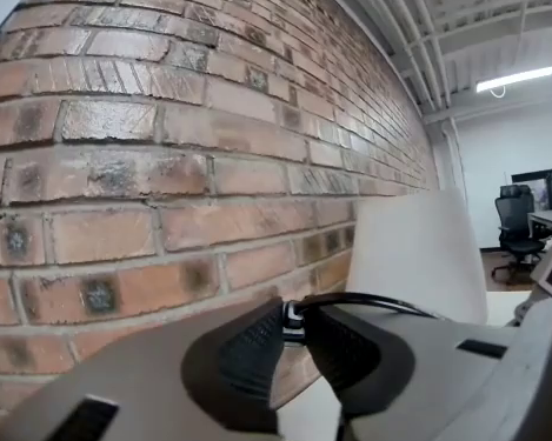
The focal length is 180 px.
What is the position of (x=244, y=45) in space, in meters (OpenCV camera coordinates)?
(-0.063, -0.310, 0.232)

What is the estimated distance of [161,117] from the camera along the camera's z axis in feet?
0.557

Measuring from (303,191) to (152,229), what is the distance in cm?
23.1

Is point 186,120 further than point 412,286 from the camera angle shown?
Yes

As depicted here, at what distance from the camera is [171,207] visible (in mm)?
180

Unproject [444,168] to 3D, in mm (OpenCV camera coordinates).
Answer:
(2599, -771, 2007)

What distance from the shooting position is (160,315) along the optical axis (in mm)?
166

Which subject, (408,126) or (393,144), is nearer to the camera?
(393,144)

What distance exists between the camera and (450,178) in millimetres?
1972

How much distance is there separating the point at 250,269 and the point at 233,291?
35 mm

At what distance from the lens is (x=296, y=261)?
11.25 inches

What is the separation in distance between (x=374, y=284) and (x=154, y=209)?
25.1 cm

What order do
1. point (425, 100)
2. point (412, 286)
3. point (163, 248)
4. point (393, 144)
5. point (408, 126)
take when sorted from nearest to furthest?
1. point (412, 286)
2. point (163, 248)
3. point (393, 144)
4. point (408, 126)
5. point (425, 100)

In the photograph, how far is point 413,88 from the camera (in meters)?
1.693

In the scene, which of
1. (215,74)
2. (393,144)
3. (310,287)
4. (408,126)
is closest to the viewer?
(215,74)

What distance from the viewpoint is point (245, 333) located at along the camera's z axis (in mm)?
72

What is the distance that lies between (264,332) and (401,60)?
2.575 m

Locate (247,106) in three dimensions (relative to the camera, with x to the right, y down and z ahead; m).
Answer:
(-0.045, -0.174, 0.240)

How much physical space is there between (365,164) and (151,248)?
52.8 centimetres

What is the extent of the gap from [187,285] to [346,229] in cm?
32.8

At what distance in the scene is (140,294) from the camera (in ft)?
0.512

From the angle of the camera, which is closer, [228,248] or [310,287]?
[228,248]

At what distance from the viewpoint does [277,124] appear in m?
0.273
